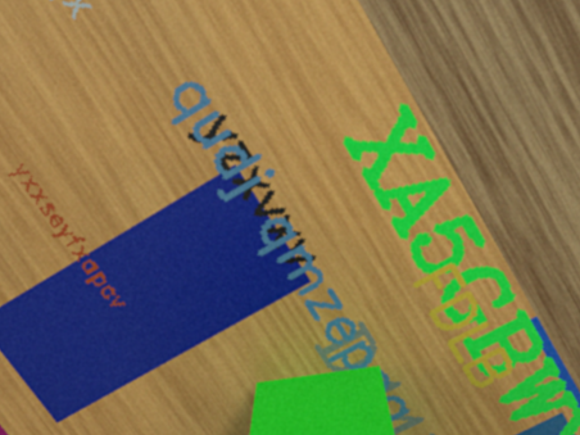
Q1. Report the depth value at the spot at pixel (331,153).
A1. 13.4 centimeters

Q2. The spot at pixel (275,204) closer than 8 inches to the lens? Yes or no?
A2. yes

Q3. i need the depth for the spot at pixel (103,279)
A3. 14.4 centimeters

